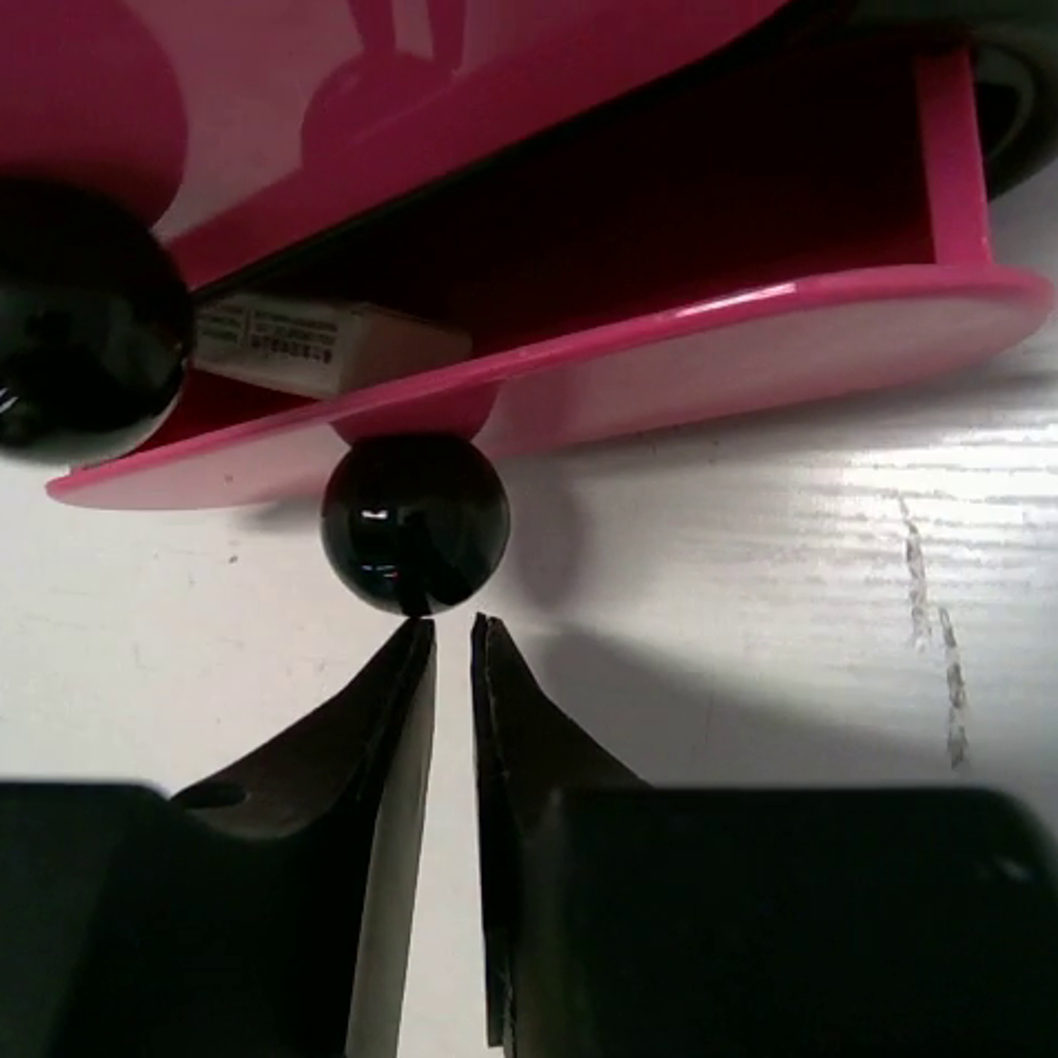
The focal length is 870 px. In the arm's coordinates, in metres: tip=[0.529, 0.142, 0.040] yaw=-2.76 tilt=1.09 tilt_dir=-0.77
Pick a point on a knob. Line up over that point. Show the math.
Knob: at (38, 309)
Going straight down, the gripper lands at: (535, 635)
Offset right in the image ~ 0.009 m (measured in the arm's xy plane; from this camera angle, the point appears left of the landing spot)
Offset up in the image ~ 0.036 m
Image right, in the arm's axes = (cos(yaw), sin(yaw)) = (cos(-2.76), sin(-2.76)) = (-0.928, -0.372)
Image up, in the arm's axes = (-sin(yaw), cos(yaw)) = (0.372, -0.928)
Move = offset right * image right + offset up * image up = 0.009 * (-0.928, -0.372) + 0.036 * (0.372, -0.928) = (0.005, -0.037) m
Target = tip + move = (0.529, 0.142) + (0.005, -0.037) = (0.534, 0.105) m
Distance to move = sqrt(0.005**2 + (-0.037)**2) = 0.037 m
Lined up already (within 0.02 m)? 0.037 >= 0.02, so no
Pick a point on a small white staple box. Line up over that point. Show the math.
Small white staple box: at (320, 351)
Going straight down, the gripper lands at: (535, 635)
Offset right in the image ~ -0.011 m
Offset up in the image ~ 0.046 m
Image right, in the arm's axes = (cos(yaw), sin(yaw)) = (cos(-2.76), sin(-2.76)) = (-0.928, -0.372)
Image up, in the arm's axes = (-sin(yaw), cos(yaw)) = (0.372, -0.928)
Move = offset right * image right + offset up * image up = -0.011 * (-0.928, -0.372) + 0.046 * (0.372, -0.928) = (0.027, -0.039) m
Target = tip + move = (0.529, 0.142) + (0.027, -0.039) = (0.556, 0.103) m
Distance to move = sqrt(0.027**2 + (-0.039)**2) = 0.047 m
Lined up already (within 0.02 m)? 0.047 >= 0.02, so no
